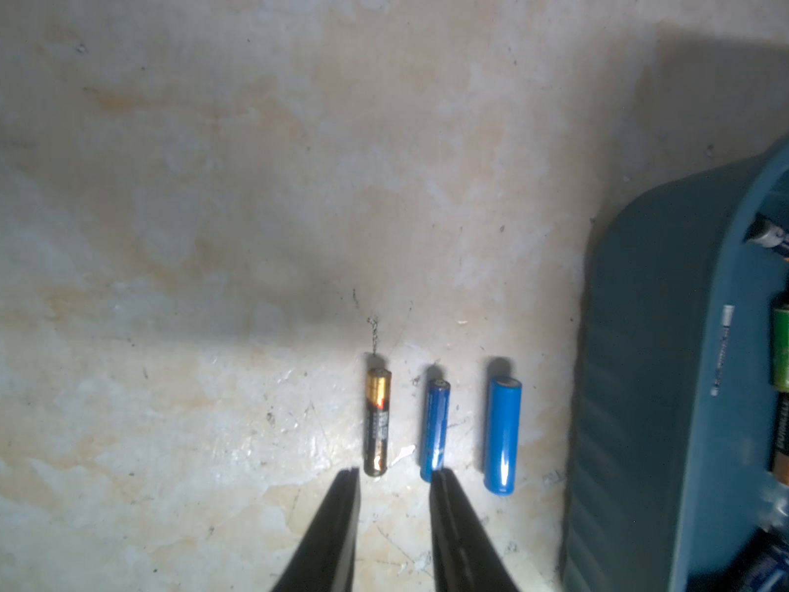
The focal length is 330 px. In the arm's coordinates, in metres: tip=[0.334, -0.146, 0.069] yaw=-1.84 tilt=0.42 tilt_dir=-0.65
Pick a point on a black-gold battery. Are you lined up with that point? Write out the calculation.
Black-gold battery: at (377, 377)
Where the gripper would land: (388, 413)
Offset right in the picture ~ -0.005 m
Offset up in the picture ~ 0.015 m
Picture right, in the arm's axes = (cos(yaw), sin(yaw)) = (cos(-1.84), sin(-1.84)) = (-0.266, -0.964)
Picture up, in the arm's axes = (-sin(yaw), cos(yaw)) = (0.964, -0.266)
Move = offset right * picture right + offset up * picture up = -0.005 * (-0.266, -0.964) + 0.015 * (0.964, -0.266) = (0.016, 0.001) m
New position = tip + move = (0.334, -0.146) + (0.016, 0.001) = (0.350, -0.145) m
Distance to move = sqrt(0.016**2 + 0.001**2) = 0.016 m
Lined up (within 0.02 m)? 0.016 < 0.02, so yes
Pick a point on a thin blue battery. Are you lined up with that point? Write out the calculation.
Thin blue battery: at (439, 389)
Where the gripper would land: (388, 413)
Offset right in the picture ~ 0.021 m
Offset up in the picture ~ 0.009 m
Picture right, in the arm's axes = (cos(yaw), sin(yaw)) = (cos(-1.84), sin(-1.84)) = (-0.266, -0.964)
Picture up, in the arm's axes = (-sin(yaw), cos(yaw)) = (0.964, -0.266)
Move = offset right * picture right + offset up * picture up = 0.021 * (-0.266, -0.964) + 0.009 * (0.964, -0.266) = (0.003, -0.023) m
New position = tip + move = (0.334, -0.146) + (0.003, -0.023) = (0.337, -0.169) m
Distance to move = sqrt(0.003**2 + (-0.023)**2) = 0.023 m
Lined up (within 0.02 m)? 0.023 >= 0.02, so no
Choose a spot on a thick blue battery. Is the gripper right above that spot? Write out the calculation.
Thick blue battery: at (505, 387)
Where the gripper would land: (388, 413)
Offset right in the picture ~ 0.050 m
Offset up in the picture ~ 0.009 m
Picture right, in the arm's axes = (cos(yaw), sin(yaw)) = (cos(-1.84), sin(-1.84)) = (-0.266, -0.964)
Picture up, in the arm's axes = (-sin(yaw), cos(yaw)) = (0.964, -0.266)
Move = offset right * picture right + offset up * picture up = 0.050 * (-0.266, -0.964) + 0.009 * (0.964, -0.266) = (-0.005, -0.051) m
New position = tip + move = (0.334, -0.146) + (-0.005, -0.051) = (0.329, -0.197) m
Distance to move = sqrt((-0.005)**2 + (-0.051)**2) = 0.051 m
Lined up (within 0.02 m)? 0.051 >= 0.02, so no
